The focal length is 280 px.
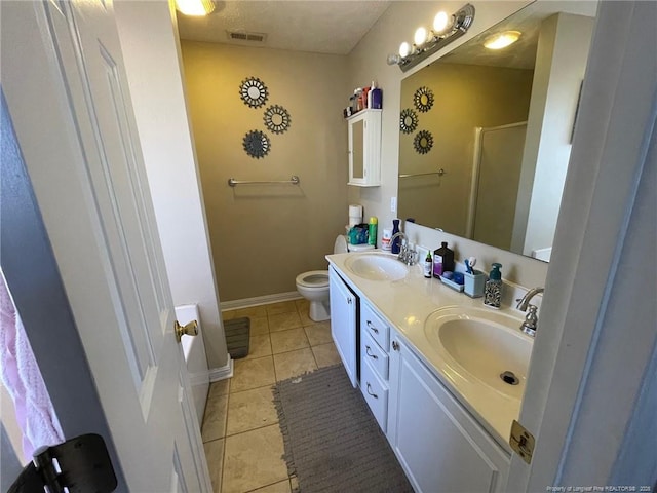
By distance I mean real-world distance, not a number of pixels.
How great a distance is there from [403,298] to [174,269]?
1369 millimetres

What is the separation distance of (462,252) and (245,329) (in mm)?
1928

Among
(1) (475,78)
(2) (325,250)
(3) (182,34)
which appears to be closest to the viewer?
(1) (475,78)

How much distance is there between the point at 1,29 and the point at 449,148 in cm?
158

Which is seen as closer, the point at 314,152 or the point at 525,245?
the point at 525,245

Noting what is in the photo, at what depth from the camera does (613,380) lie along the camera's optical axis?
12.9 inches

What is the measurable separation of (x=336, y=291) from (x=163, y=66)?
158 cm

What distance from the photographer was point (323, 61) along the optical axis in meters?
2.54

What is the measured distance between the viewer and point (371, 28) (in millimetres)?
2055

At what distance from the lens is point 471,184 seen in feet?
4.43

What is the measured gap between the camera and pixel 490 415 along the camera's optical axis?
2.28 ft

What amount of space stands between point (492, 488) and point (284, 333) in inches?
75.5

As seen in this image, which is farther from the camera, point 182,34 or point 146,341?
point 182,34

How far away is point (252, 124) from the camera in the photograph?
8.22ft

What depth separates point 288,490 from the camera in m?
1.27

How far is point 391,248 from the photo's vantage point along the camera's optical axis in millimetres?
1969

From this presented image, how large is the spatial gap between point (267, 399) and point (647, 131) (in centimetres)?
197

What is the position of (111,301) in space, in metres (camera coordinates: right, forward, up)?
(-0.32, 0.40, -0.08)

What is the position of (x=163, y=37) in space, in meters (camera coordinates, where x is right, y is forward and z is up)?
(-0.82, 1.38, 1.05)

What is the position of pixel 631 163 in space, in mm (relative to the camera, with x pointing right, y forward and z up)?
(319, 290, 87)

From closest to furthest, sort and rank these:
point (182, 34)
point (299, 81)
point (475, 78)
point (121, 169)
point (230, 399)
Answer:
point (121, 169)
point (475, 78)
point (230, 399)
point (182, 34)
point (299, 81)

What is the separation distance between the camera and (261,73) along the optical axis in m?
2.42

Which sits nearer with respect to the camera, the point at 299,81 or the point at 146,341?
the point at 146,341
